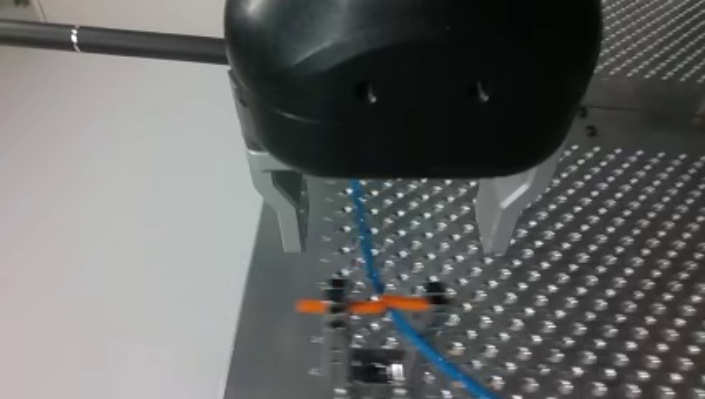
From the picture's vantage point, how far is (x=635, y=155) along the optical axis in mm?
453

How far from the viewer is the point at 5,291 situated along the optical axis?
33.2cm

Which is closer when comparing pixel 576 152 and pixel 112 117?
pixel 576 152

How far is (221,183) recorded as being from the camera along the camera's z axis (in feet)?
1.37

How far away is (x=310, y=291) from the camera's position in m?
0.33

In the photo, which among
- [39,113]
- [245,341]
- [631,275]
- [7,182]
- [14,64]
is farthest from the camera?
[14,64]

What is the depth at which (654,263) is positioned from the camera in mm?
365

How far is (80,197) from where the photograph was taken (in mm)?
399

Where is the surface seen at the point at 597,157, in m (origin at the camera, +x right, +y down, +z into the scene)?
(0.211, -0.051, 0.447)

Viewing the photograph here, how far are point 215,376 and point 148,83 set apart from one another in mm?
354

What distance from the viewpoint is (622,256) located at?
1.204 feet

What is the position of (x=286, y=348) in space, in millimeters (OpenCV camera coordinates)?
(-42, 78, 297)

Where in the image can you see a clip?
(366, 305)

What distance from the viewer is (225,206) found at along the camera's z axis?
15.73 inches

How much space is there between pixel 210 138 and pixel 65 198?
0.13m

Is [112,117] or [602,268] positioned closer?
[602,268]

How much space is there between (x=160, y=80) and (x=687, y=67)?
587 millimetres

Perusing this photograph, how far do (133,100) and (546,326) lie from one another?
0.43 meters
